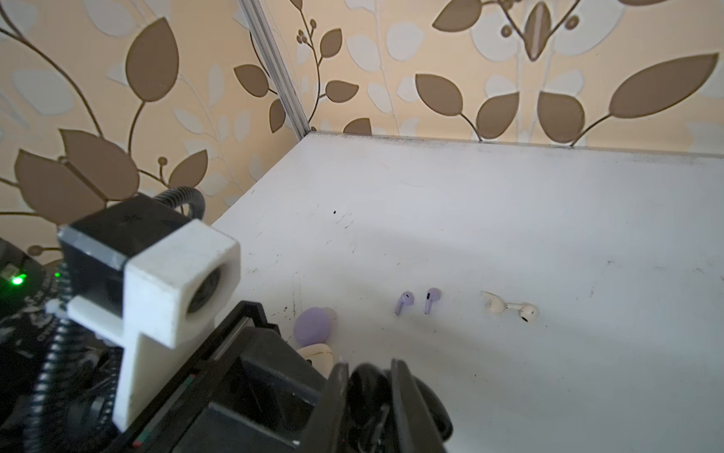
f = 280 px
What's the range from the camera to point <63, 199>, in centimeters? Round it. 48 cm from the camera.
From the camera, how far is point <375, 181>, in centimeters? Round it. Roughly 57 cm from the viewpoint.
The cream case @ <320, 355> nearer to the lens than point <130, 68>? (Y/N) Y.
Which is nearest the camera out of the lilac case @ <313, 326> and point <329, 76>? The lilac case @ <313, 326> is closer to the camera.
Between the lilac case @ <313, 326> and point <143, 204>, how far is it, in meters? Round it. Best guess: 0.29 m.
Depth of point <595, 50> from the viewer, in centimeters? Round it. That's 40 cm.
